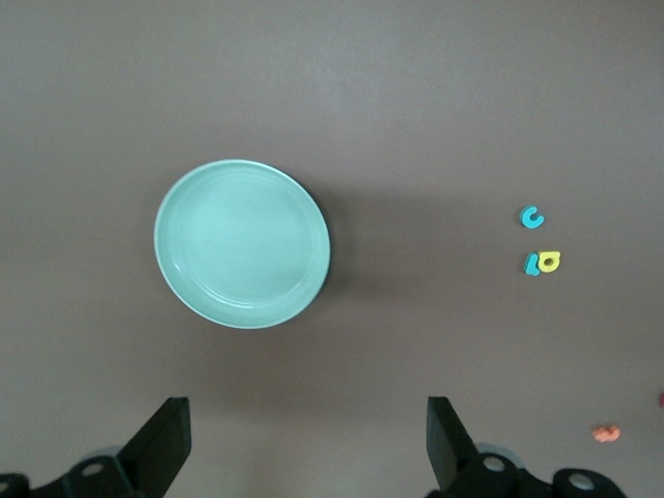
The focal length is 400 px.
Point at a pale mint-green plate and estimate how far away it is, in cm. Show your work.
Position in the image: (243, 238)
Opposite edges: (155, 244), (329, 244)
Size in pixels = 329 - 155 = 174 px
Real size ≈ 19.7 cm
Distance = focal length × real size / size in pixels = 400 × 19.7 / 174 = 45.3 cm
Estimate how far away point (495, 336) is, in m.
0.51
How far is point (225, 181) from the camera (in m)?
0.45
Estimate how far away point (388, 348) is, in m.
0.51
